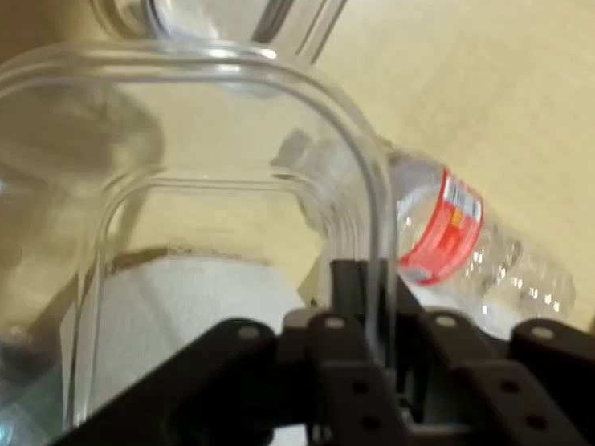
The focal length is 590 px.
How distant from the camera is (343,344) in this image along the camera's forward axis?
11.7 cm

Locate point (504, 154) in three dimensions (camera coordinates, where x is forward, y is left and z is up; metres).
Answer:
(0.391, -0.132, 0.044)

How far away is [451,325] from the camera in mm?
129

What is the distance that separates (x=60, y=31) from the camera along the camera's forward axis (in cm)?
27.4

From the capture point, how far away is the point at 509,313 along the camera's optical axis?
0.425 metres

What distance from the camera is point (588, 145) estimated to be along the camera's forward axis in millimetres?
408

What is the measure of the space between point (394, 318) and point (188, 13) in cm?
21.1

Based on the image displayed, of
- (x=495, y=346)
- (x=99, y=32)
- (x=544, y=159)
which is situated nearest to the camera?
(x=495, y=346)

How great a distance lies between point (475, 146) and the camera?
382mm

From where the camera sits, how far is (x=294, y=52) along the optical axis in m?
0.319

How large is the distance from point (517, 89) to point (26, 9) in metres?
0.278

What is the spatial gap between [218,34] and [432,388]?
0.233 metres

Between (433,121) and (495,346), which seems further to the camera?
(433,121)

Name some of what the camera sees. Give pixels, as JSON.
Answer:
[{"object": "clr plastic container", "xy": [222, 59]}]

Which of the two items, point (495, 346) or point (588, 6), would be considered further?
point (588, 6)

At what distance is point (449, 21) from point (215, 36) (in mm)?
131

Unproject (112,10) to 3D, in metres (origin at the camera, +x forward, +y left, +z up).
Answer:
(0.277, 0.088, 0.100)

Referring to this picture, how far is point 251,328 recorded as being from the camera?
123mm
